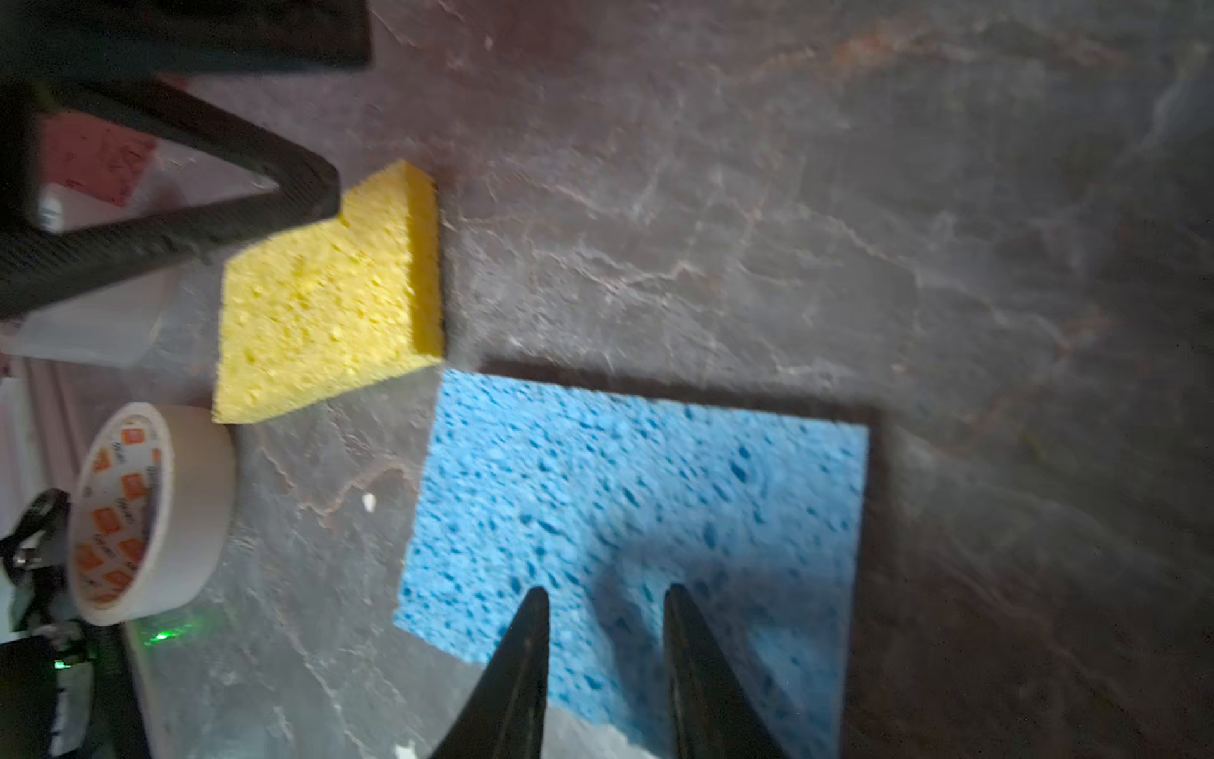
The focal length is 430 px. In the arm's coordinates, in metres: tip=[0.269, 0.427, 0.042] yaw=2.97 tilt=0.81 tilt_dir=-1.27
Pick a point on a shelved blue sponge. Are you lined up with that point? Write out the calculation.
Shelved blue sponge: at (600, 496)
Where the gripper would land if lowered vertically: (614, 598)
Gap right in the picture ≈ -0.003 m
Gap up in the picture ≈ 0.022 m
Picture right, in the arm's axes = (cos(yaw), sin(yaw)) = (cos(2.97), sin(2.97)) = (-0.985, 0.171)
Picture up, in the arm's axes = (-sin(yaw), cos(yaw)) = (-0.171, -0.985)
Move = gap right · picture right + gap up · picture up = -0.003 · (-0.985, 0.171) + 0.022 · (-0.171, -0.985) = (-0.001, -0.022) m
Target = tip + move = (0.269, 0.427) + (-0.001, -0.022) = (0.268, 0.405) m
Length of the move = √((-0.001)² + (-0.022)²) = 0.022 m
Lined up (within 0.02 m)? 0.022 ≥ 0.02, so no
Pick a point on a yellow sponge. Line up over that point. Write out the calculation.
Yellow sponge: at (331, 320)
Where the gripper would land if lowered vertically: (614, 598)
Gap right in the picture ≈ -0.118 m
Gap up in the picture ≈ 0.084 m
Picture right, in the arm's axes = (cos(yaw), sin(yaw)) = (cos(2.97), sin(2.97)) = (-0.985, 0.171)
Picture up, in the arm's axes = (-sin(yaw), cos(yaw)) = (-0.171, -0.985)
Move = gap right · picture right + gap up · picture up = -0.118 · (-0.985, 0.171) + 0.084 · (-0.171, -0.985) = (0.102, -0.103) m
Target = tip + move = (0.269, 0.427) + (0.102, -0.103) = (0.371, 0.324) m
Length of the move = √(0.102² + (-0.103)²) = 0.145 m
Already lined up (within 0.02 m)? 0.145 ≥ 0.02, so no
